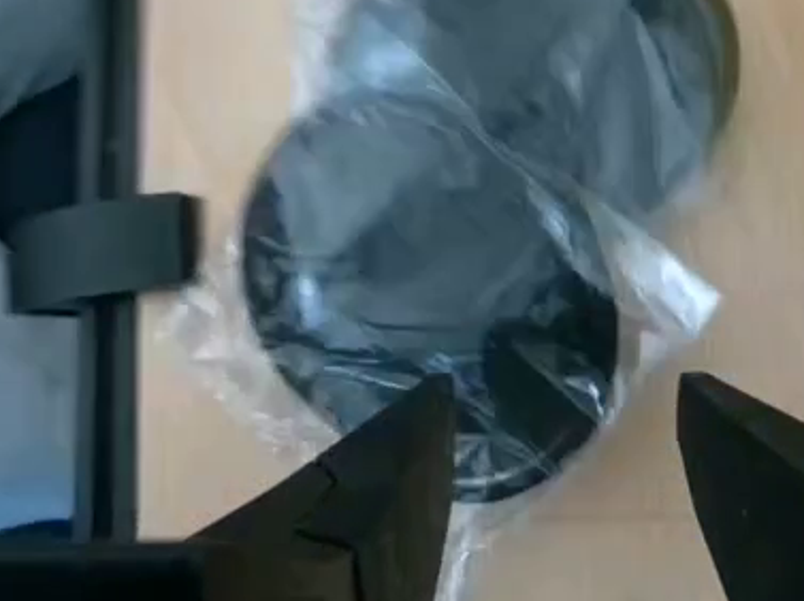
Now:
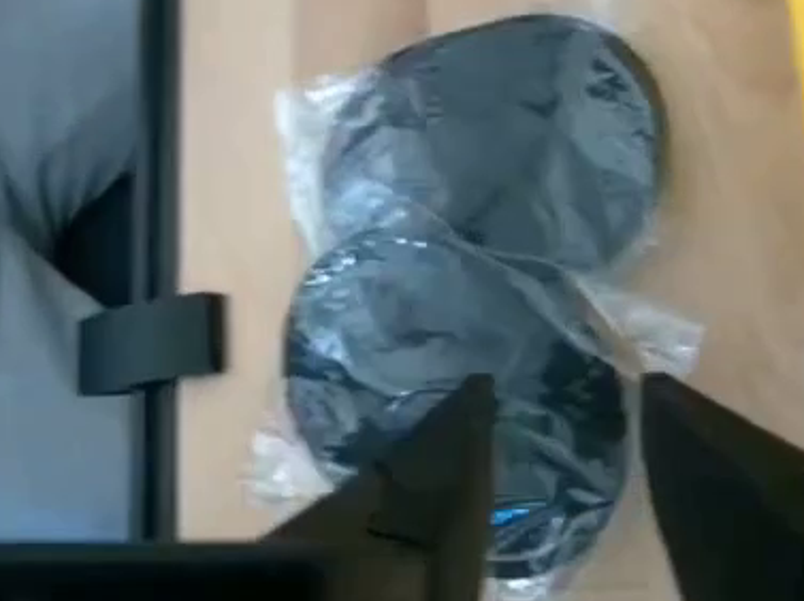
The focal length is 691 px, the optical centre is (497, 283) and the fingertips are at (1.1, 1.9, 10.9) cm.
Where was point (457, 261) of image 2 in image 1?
[472, 152]
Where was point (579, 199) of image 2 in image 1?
[627, 136]
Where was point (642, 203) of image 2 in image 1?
[697, 148]
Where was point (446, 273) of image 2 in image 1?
[457, 163]
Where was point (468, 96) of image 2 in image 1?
out of view
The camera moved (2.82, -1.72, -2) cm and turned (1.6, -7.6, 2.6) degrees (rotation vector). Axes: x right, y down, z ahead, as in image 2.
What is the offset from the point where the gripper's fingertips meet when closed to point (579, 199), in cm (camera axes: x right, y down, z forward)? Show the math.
Same point in image 1: (627, 136)
Lens distortion: small
With the camera's turn undone = (627, 136) rotated by (-1.6, 7.6, -2.6) degrees = (717, 143)
Disparity in x = 717 - 579 = 138 px
Pixels from centre = 717 - 497 = 220 px
Depth = (focal length × move right - pixels from centre × move ahead) / disparity = (691 × 2.82 - 220 × (-2)) / 138 = (1948.62 - (-440)) / 138 = 2388.62 / 138 = 17.3 cm
Right of the camera = (x - centre x) × depth / focal length = (579 - 497) × 17.3 / 691 = 2.1 cm
Down from the camera = (y - centre y) × depth / focal length = (199 - 283) × 17.3 / 691 = -2.1 cm
Offset = (right, down, depth) - fingertips = (2.1, -2.1, 17.3) - (1.1, 1.9, 10.9) = (1.0, -4.0, 6.4) cm
Between the fingers? no
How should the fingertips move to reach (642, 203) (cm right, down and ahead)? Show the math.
Same point in image 1: (697, 148)
Lens distortion: small
With the camera's turn undone = (697, 148) rotated by (-1.6, 7.6, -2.6) degrees = (793, 150)
Disparity in x = 793 - 642 = 151 px
Pixels from centre = 793 - 497 = 296 px
Depth = (focal length × move right - pixels from centre × move ahead) / disparity = (691 × 2.82 - 296 × (-2)) / 151 = (1948.62 - (-592)) / 151 = 2540.62 / 151 = 16.8 cm
Right of the camera = (x - centre x) × depth / focal length = (642 - 497) × 16.8 / 691 = 3.5 cm
Down from the camera = (y - centre y) × depth / focal length = (203 - 283) × 16.8 / 691 = -1.9 cm
Offset = (right, down, depth) - fingertips = (3.5, -1.9, 16.8) - (1.1, 1.9, 10.9) = (2.4, -3.8, 5.9) cm
Between the fingers? no
